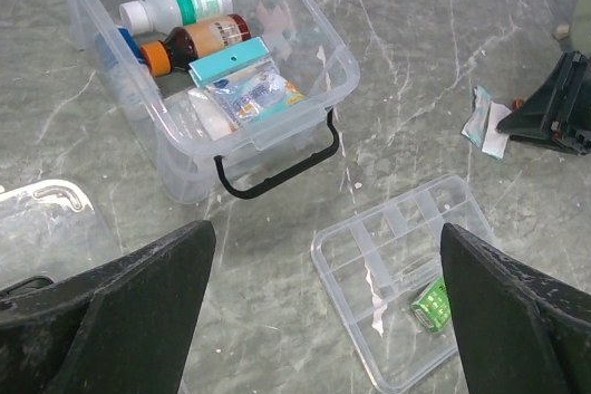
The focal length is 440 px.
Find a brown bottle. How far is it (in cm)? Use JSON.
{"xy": [192, 41], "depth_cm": 39.5}
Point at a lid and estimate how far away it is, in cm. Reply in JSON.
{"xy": [133, 12], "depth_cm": 39.1}
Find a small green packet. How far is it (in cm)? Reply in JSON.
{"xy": [432, 309], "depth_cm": 42.6}
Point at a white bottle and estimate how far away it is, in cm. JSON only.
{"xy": [180, 5], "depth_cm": 40.6}
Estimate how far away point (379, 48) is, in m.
0.552
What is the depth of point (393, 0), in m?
0.595
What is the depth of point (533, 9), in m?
0.732
